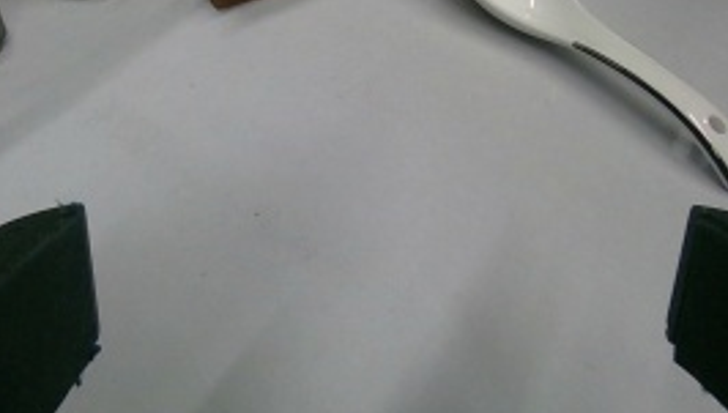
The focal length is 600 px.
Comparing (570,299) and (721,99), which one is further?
(721,99)

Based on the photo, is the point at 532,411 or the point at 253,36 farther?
the point at 253,36

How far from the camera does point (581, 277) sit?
16.0 cm

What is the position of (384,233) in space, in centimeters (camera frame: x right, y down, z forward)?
(0.5, 0.7, 15.8)

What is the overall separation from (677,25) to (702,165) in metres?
0.075

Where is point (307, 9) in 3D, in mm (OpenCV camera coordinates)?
(-20, -70, 206)

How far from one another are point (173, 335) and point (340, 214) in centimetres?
5.3

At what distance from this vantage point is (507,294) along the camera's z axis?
154 millimetres

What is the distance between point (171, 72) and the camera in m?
0.178

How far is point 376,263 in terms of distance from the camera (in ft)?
0.498

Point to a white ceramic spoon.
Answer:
(570, 9)

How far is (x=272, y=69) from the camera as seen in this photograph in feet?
0.610

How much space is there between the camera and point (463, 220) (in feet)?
0.541

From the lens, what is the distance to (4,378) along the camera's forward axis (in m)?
0.066

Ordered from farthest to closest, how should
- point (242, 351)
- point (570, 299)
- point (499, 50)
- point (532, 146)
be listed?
point (499, 50) > point (532, 146) > point (570, 299) > point (242, 351)

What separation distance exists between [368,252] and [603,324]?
2.42 inches

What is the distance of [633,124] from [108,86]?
16.7cm

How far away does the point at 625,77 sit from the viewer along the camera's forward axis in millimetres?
214
